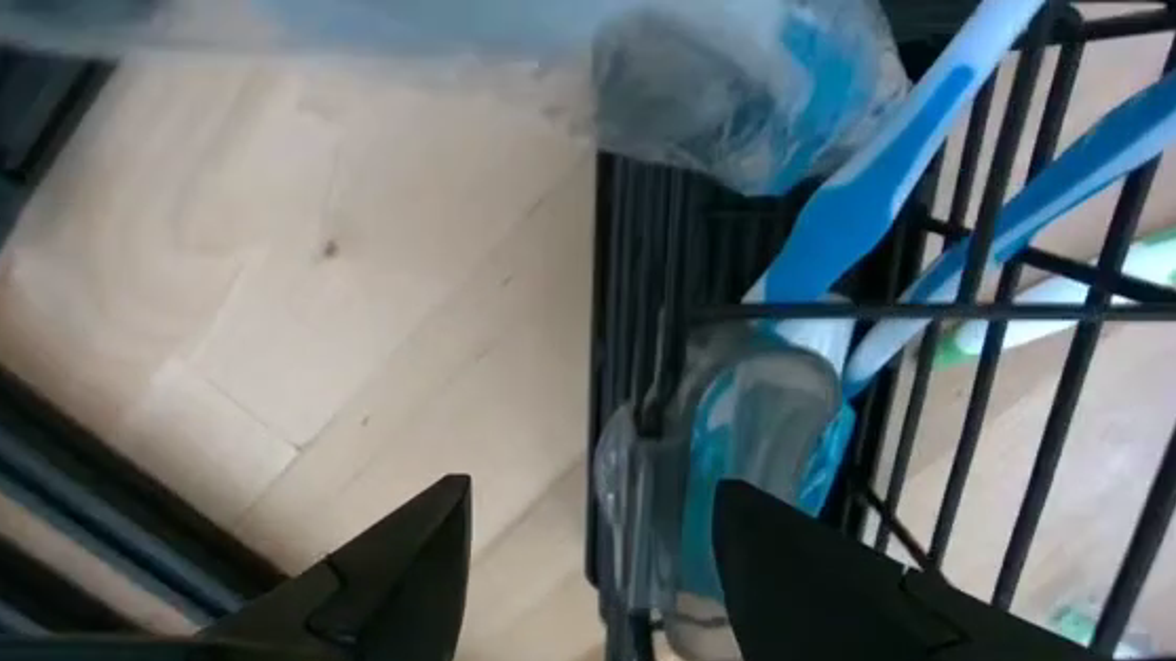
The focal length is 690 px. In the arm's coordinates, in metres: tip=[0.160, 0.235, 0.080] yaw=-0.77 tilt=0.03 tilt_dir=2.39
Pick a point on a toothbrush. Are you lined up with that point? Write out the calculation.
Toothbrush: at (1151, 119)
Spot straight below the gripper: (573, 344)
Error right in the picture ~ 0.069 m
Error up in the picture ~ 0.058 m
Picture right, in the arm's axes = (cos(yaw), sin(yaw)) = (cos(-0.77), sin(-0.77)) = (0.718, -0.696)
Picture up, in the arm's axes = (-sin(yaw), cos(yaw)) = (0.696, 0.718)
Move = error right * picture right + error up * picture up = 0.069 * (0.718, -0.696) + 0.058 * (0.696, 0.718) = (0.090, -0.006) m
Target = tip + move = (0.160, 0.235) + (0.090, -0.006) = (0.250, 0.229) m
Length of the move = sqrt(0.090**2 + (-0.006)**2) = 0.090 m
Lined up (within 0.02 m)? 0.090 >= 0.02, so no
